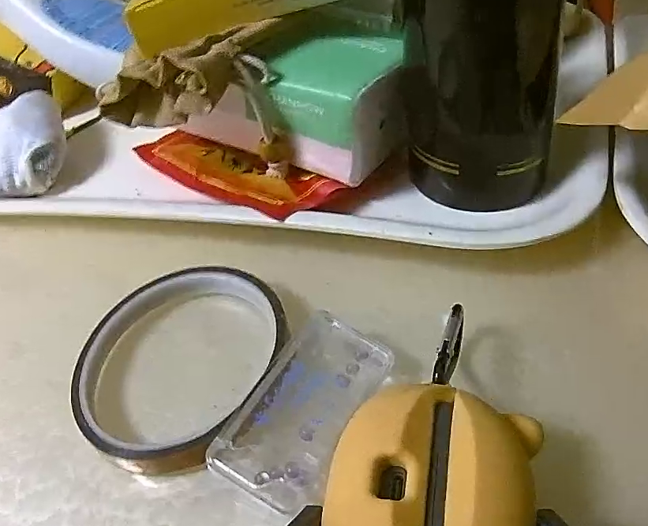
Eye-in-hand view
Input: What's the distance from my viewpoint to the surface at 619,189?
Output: around 9.0 in
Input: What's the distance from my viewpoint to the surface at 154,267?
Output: around 10.5 in
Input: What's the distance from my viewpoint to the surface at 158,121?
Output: around 10.4 in
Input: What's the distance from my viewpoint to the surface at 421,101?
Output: around 9.5 in
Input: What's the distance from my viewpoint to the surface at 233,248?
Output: around 10.4 in
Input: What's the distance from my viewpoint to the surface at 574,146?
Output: around 10.2 in
